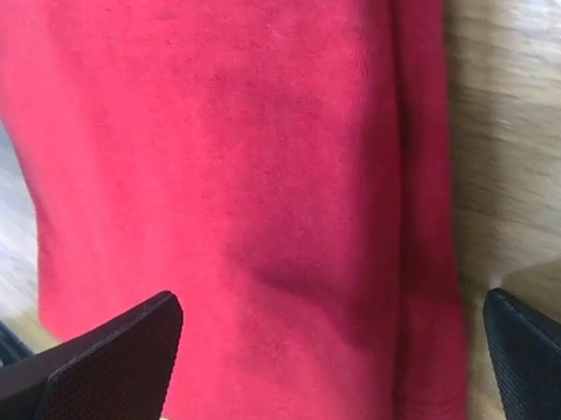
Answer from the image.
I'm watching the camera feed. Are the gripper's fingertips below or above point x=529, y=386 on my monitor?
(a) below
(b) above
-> (b) above
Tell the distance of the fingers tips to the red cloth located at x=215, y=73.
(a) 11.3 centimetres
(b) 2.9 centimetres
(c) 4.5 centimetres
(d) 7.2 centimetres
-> (d) 7.2 centimetres
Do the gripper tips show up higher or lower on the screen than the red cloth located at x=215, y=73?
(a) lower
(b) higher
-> (a) lower
